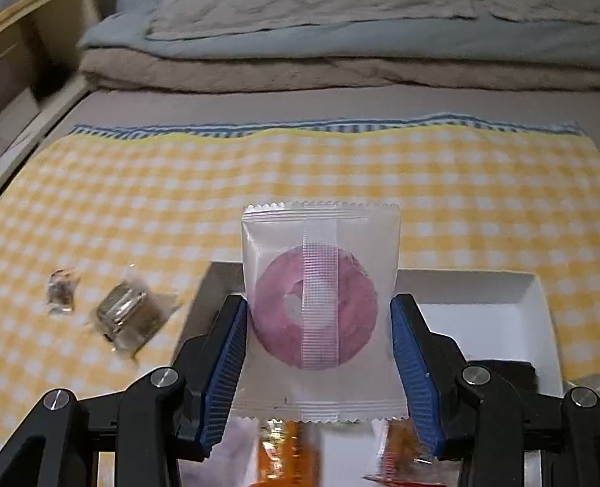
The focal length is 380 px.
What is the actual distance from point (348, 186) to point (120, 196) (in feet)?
1.112

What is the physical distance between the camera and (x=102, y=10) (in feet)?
2.612

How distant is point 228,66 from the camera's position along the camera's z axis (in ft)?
2.293

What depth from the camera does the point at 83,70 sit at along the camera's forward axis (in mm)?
747

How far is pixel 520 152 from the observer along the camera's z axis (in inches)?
17.72

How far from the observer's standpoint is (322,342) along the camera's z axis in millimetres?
124

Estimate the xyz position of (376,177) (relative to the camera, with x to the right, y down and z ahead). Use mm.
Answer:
(97, -83, 468)

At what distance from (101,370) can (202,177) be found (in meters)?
0.303

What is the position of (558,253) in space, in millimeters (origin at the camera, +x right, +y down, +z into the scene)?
(288, 18, 354)

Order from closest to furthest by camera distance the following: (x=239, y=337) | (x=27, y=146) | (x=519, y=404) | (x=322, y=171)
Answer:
1. (x=519, y=404)
2. (x=239, y=337)
3. (x=322, y=171)
4. (x=27, y=146)

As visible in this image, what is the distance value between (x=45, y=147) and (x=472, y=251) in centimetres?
81.8

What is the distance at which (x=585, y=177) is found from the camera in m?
0.407

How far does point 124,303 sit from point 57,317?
0.120 meters

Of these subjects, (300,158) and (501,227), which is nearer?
(501,227)

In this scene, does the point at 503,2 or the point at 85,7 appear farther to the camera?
the point at 85,7

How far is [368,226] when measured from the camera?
12.8 cm

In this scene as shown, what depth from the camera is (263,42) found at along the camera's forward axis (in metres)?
0.664

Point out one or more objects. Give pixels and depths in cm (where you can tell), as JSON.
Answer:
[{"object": "yellow checked cloth", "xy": [386, 178], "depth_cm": 46.5}, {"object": "clear packet", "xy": [322, 313]}, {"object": "dark packet", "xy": [509, 369]}]
